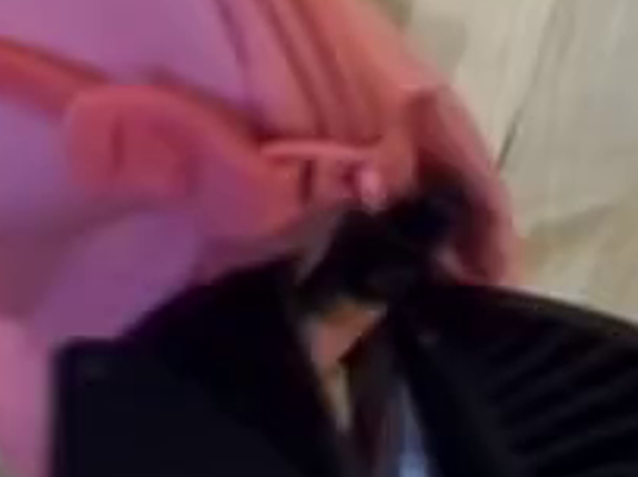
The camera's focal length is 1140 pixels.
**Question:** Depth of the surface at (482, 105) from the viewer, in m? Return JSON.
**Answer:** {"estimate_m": 0.302}

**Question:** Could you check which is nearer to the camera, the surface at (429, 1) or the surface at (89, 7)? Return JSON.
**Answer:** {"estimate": "surface at (89, 7)"}

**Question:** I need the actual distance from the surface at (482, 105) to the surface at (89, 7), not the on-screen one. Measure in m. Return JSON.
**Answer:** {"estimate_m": 0.149}

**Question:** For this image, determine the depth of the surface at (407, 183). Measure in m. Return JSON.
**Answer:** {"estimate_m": 0.175}

